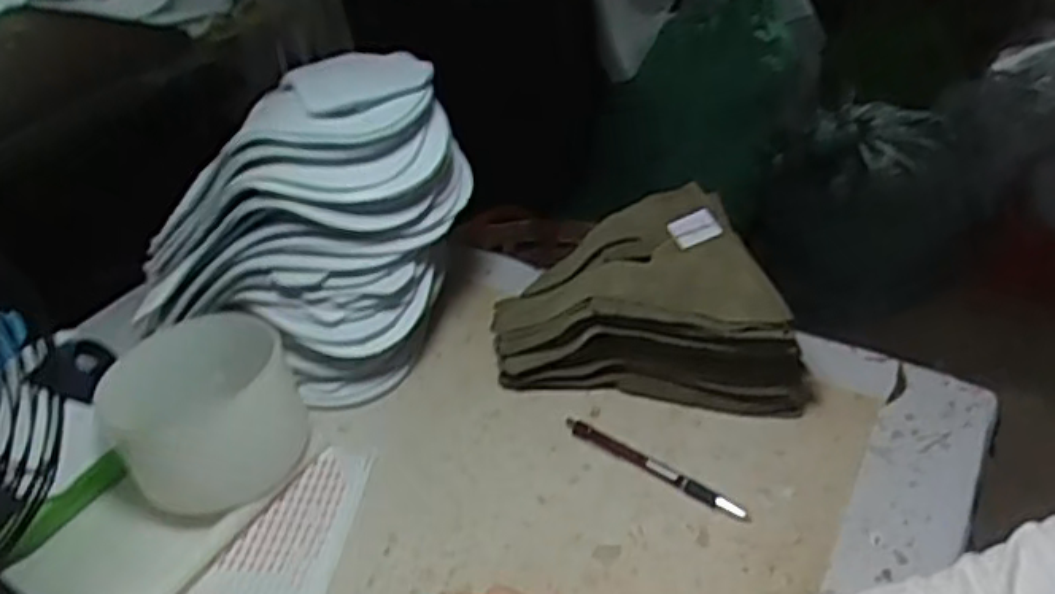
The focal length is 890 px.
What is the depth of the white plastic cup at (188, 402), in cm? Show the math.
Edges: (107, 442), (292, 372)
Physical size across the line of sight ≈ 14.1 cm
Apparent size = √((292 − 107)² + (442 − 372)²) = 198 px
Depth = focal length × physical size ÷ apparent size = 890 × 14.1 ÷ 198 = 63.4 cm
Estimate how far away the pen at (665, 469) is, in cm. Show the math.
Edges: (565, 421), (749, 518)
Physical size across the line of sight ≈ 14.5 cm
Apparent size = √((749 − 565)² + (518 − 421)²) = 208 px
Depth = focal length × physical size ÷ apparent size = 890 × 14.5 ÷ 208 = 62.0 cm
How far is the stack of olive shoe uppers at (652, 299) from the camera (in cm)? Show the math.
Edges: (493, 313), (792, 313)
Physical size across the line of sight ≈ 22.6 cm
Apparent size = 792 − 493 = 299 px
Depth = focal length × physical size ÷ apparent size = 890 × 22.6 ÷ 299 = 67.3 cm
